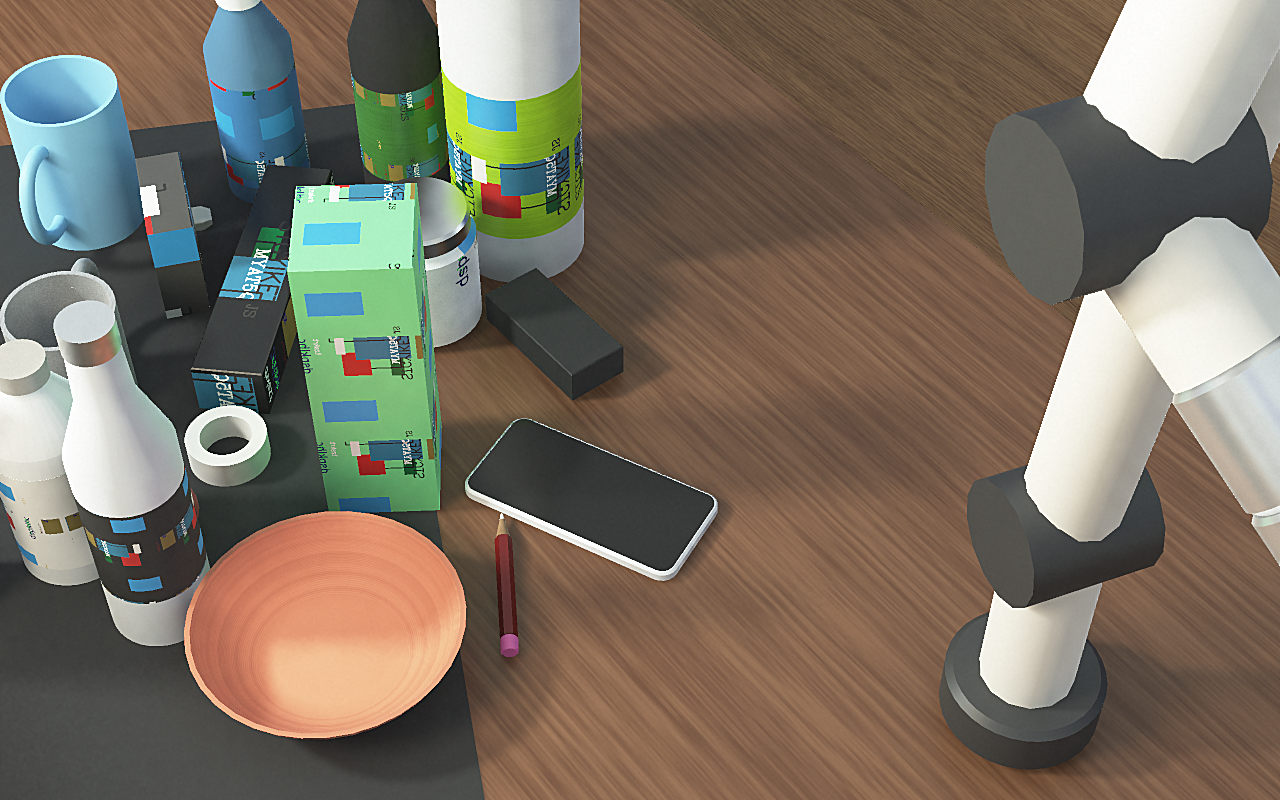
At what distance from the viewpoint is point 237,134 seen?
133.7cm

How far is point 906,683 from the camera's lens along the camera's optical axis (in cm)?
111.1

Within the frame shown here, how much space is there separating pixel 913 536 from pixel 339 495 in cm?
34.4

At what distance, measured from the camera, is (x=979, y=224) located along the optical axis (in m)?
2.54

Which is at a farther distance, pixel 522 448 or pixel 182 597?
pixel 522 448

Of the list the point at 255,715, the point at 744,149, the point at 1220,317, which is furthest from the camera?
the point at 744,149

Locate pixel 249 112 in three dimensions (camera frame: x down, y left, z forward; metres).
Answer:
(-0.192, 0.261, 1.321)

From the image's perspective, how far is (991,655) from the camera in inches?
41.37

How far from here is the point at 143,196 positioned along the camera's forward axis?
1.27 meters

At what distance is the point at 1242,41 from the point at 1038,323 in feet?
2.23

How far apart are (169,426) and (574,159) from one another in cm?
35.8

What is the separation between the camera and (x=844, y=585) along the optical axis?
1.16 metres

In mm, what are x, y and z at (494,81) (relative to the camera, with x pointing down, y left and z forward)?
(-194, 89, 1206)

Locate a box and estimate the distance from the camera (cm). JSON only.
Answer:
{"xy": [367, 345], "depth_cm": 108.6}

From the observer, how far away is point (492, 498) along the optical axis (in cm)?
119.1

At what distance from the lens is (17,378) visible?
3.446 ft

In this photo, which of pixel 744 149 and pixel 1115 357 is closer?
pixel 1115 357

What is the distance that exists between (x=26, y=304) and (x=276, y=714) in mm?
322
